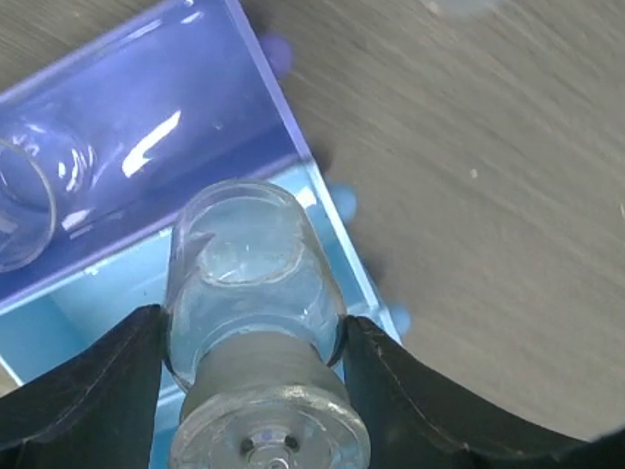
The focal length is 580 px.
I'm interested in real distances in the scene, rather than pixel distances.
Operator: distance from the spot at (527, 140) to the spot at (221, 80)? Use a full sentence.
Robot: Taking depth into account, the spot at (527, 140) and the spot at (221, 80) are 0.167 m apart.
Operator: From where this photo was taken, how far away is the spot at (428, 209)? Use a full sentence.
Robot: The camera is separated from the spot at (428, 209) by 0.330 m.
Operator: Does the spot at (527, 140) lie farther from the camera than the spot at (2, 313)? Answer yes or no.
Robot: yes
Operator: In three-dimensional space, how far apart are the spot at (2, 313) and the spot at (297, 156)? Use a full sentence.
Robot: From the spot at (2, 313) to the spot at (297, 156) it is 0.156 m.
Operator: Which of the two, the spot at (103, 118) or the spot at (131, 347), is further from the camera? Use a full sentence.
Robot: Comparing how far the spot at (103, 118) and the spot at (131, 347) are from the camera, the farther is the spot at (103, 118).
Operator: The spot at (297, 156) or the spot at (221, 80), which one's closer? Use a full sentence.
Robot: Depth-wise, of the spot at (221, 80) and the spot at (297, 156), the nearer is the spot at (297, 156).
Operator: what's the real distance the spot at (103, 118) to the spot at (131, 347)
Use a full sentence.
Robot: The Euclidean distance from the spot at (103, 118) to the spot at (131, 347) measures 0.206 m.
